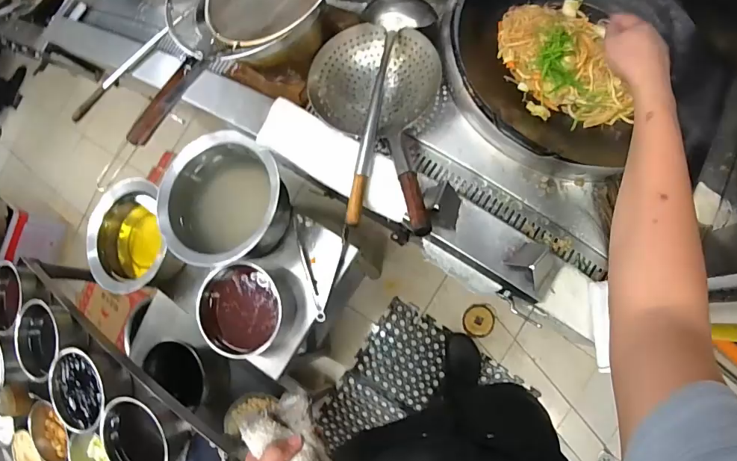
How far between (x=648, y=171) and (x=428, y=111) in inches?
19.02

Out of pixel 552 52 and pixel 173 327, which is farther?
pixel 173 327

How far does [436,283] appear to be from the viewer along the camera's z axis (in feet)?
4.767

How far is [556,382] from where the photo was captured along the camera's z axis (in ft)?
4.331

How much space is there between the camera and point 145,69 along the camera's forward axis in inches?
36.67

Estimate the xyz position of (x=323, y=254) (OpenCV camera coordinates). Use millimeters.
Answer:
(-99, 51, 1026)

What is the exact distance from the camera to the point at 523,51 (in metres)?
0.719

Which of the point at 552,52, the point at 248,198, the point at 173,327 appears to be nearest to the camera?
the point at 552,52

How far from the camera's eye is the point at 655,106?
0.388m

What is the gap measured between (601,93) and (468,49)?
0.773ft

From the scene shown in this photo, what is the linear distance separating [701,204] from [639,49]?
413 millimetres

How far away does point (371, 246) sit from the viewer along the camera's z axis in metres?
1.508

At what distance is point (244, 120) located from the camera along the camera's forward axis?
81.6 centimetres

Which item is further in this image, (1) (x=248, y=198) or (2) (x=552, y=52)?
(1) (x=248, y=198)

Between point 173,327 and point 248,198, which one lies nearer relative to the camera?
point 248,198

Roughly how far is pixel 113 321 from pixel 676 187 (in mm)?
1876

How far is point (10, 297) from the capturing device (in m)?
0.820

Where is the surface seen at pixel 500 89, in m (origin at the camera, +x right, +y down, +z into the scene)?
(0.210, -0.242, 0.718)

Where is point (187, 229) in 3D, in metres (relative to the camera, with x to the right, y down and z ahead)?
(-0.406, -0.018, 0.983)

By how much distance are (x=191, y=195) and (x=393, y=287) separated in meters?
0.755

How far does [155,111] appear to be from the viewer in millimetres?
615

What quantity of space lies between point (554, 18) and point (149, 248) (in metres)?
0.991

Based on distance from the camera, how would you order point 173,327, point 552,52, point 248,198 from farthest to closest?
1. point 173,327
2. point 248,198
3. point 552,52
